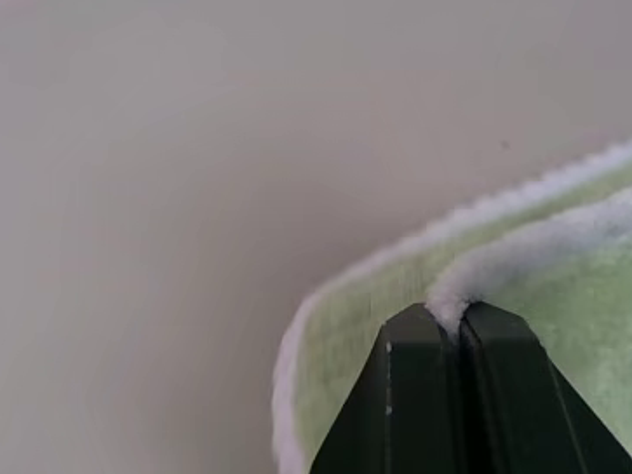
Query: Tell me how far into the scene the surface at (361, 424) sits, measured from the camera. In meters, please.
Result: That's 0.068 m.
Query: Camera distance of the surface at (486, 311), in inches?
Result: 3.4 in.
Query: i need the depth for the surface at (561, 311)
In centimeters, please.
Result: The surface at (561, 311) sits about 9.8 cm away.
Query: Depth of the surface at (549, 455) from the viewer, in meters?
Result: About 0.062 m from the camera.
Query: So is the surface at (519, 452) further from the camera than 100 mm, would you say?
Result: Nope
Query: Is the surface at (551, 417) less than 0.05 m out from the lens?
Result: Nope
